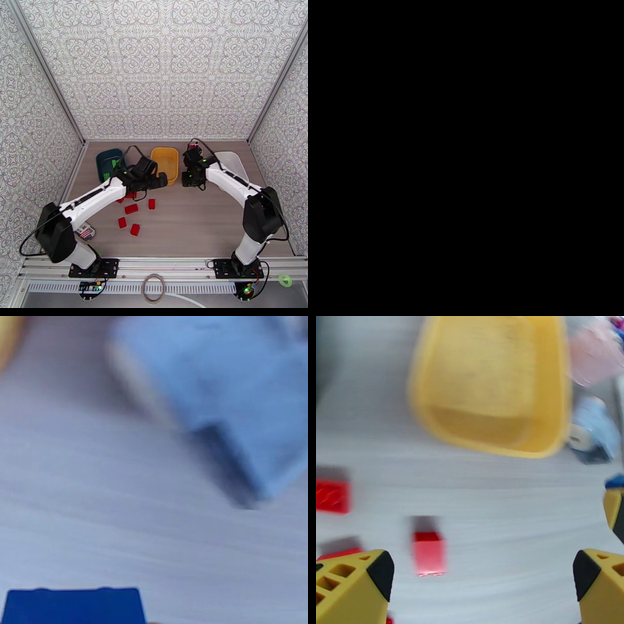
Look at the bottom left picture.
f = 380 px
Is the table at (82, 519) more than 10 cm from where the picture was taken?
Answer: yes
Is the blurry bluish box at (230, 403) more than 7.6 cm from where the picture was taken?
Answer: yes
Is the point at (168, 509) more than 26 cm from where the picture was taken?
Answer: no
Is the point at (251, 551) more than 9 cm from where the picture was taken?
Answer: yes
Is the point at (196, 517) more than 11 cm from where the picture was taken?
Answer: yes
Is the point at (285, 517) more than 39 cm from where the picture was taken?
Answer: no
